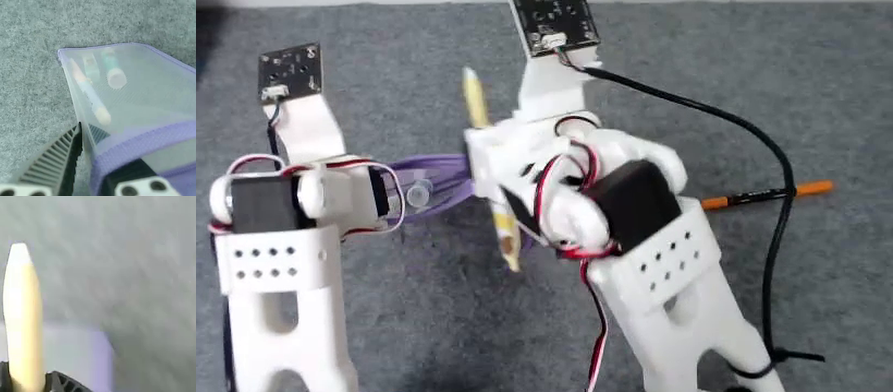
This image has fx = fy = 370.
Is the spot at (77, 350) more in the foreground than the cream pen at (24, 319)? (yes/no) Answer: no
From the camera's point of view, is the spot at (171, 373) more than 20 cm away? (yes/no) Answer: yes
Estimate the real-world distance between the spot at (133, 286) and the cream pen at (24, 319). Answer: 28.1 cm
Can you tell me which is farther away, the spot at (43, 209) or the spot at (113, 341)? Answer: the spot at (43, 209)
